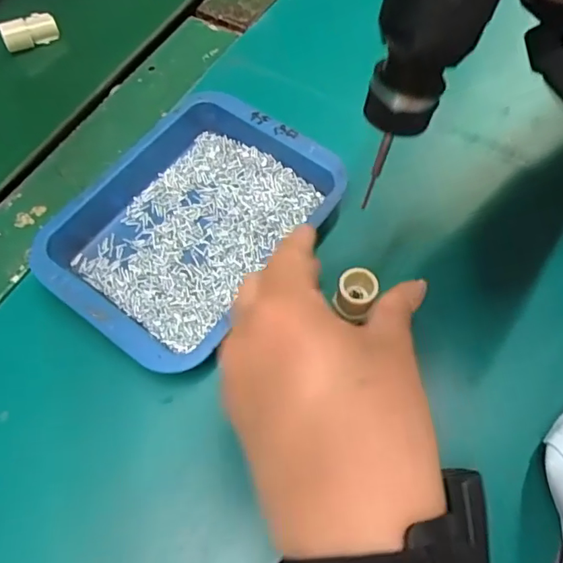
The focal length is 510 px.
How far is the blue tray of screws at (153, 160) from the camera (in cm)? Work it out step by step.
Edges: (284, 123), (103, 335)
True span ≈ 15.8 cm
Span in pixels = √((284 - 103)² + (335 - 123)²) = 279 px
Distance = focal length · true span / span in pixels = 510 · 15.8 / 279 = 28.9 cm
